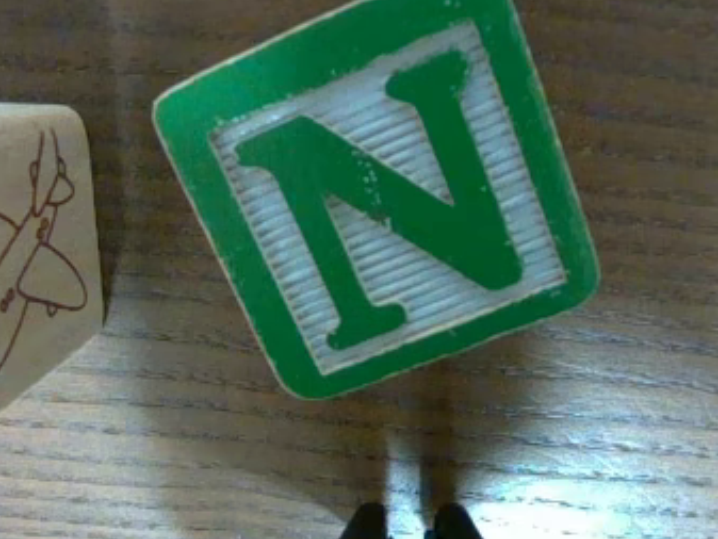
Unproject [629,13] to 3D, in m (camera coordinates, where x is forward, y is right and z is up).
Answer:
(0.080, 0.032, 0.030)

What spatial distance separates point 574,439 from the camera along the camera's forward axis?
9.4cm

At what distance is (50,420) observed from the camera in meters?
0.101

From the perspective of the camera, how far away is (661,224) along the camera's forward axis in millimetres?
86

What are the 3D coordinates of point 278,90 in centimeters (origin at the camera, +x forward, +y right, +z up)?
(5.6, -0.6, 1.4)

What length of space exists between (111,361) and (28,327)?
0.87 inches

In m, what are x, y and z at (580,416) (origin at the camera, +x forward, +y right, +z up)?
(0.093, 0.031, -0.020)

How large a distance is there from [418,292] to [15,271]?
43 millimetres

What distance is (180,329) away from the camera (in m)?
0.095

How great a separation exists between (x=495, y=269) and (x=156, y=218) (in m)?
0.051

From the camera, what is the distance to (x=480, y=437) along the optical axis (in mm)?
95

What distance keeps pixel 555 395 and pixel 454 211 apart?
0.046 metres

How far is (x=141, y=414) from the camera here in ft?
0.326

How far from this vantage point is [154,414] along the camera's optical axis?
99mm

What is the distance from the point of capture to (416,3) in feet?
0.174

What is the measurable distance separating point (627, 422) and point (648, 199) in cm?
3.1

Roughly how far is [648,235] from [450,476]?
0.043m

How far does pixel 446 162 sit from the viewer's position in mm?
56
